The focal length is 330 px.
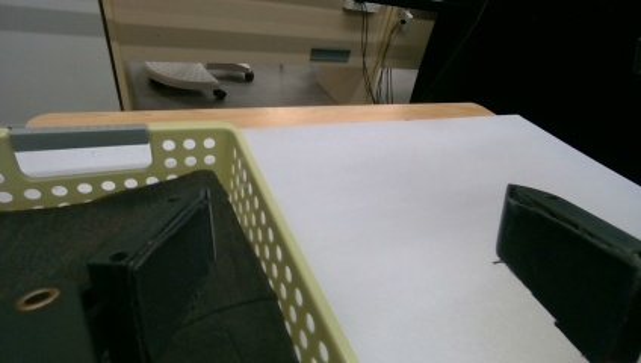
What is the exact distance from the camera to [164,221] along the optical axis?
0.238 ft

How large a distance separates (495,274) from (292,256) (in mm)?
225

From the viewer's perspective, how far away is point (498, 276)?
0.304 meters

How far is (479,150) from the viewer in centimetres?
50.7

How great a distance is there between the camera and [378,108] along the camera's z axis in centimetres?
61.3

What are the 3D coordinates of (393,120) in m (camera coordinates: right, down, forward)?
(0.130, -0.110, 0.585)

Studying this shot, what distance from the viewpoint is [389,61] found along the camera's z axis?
1722mm

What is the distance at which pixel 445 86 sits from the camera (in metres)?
1.507

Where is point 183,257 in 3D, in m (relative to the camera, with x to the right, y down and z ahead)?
(-0.032, 0.018, 0.076)

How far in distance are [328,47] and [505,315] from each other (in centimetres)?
148.6

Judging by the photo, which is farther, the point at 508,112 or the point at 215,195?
the point at 508,112

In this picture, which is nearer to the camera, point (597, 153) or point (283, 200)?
point (283, 200)

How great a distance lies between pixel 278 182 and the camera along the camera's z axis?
35.5cm

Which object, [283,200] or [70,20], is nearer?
[283,200]

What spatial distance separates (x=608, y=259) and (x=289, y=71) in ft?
7.954

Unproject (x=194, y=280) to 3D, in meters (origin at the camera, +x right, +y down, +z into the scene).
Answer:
(-0.031, 0.024, 0.081)

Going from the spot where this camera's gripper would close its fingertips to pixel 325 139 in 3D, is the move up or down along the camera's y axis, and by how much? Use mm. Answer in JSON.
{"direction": "up", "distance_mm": 64}

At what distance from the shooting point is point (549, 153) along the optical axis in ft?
1.786

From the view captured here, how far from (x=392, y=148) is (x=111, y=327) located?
429 mm

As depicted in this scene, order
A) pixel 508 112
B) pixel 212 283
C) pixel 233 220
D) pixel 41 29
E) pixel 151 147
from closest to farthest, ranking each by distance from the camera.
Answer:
pixel 212 283
pixel 233 220
pixel 151 147
pixel 41 29
pixel 508 112

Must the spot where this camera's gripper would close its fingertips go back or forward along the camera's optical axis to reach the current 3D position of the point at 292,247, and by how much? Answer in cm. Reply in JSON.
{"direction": "forward", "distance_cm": 6.5}

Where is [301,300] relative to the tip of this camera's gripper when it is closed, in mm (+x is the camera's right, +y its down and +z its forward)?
(-20, 53, 55)

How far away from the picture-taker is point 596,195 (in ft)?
1.504

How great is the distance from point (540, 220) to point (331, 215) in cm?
25.5

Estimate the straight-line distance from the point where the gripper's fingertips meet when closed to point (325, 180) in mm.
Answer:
259

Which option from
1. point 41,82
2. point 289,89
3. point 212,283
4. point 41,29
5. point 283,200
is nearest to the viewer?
point 212,283

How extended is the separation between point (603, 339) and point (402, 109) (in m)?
0.600
